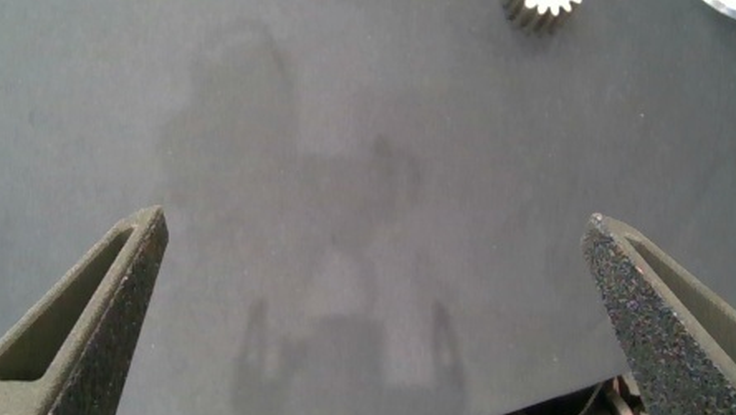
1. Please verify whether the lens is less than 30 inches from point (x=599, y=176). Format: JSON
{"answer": true}
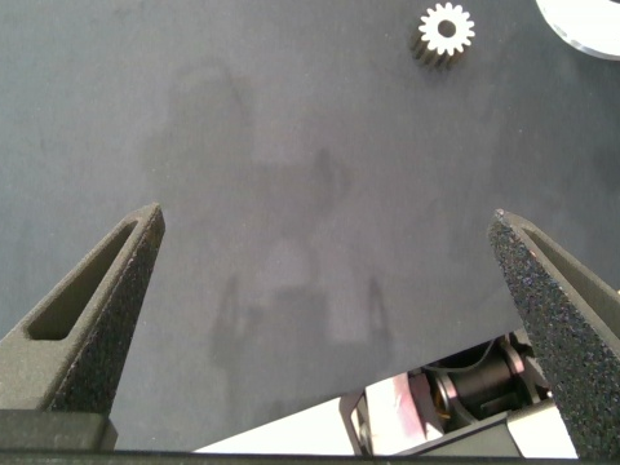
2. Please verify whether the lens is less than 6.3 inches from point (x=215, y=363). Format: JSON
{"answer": false}
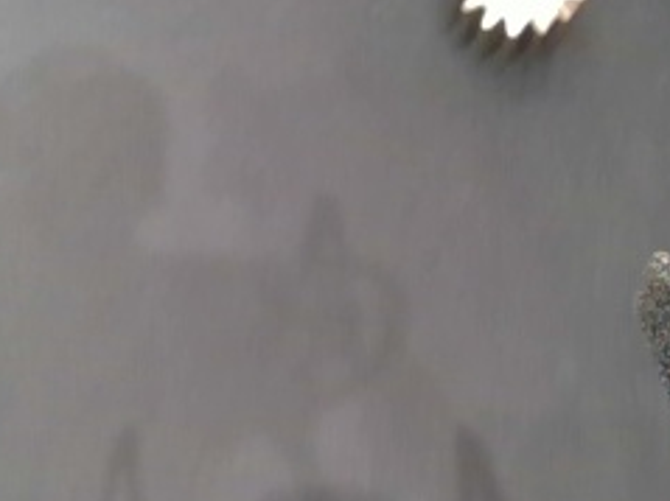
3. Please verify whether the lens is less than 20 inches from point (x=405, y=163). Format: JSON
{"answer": true}
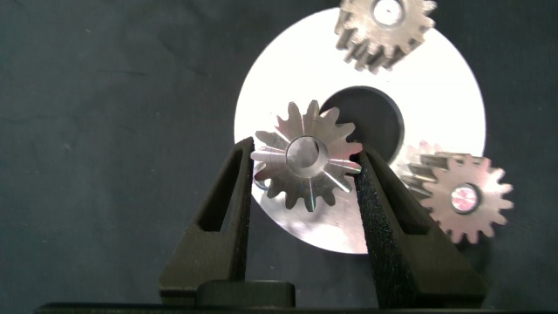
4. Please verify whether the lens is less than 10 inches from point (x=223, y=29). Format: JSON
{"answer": true}
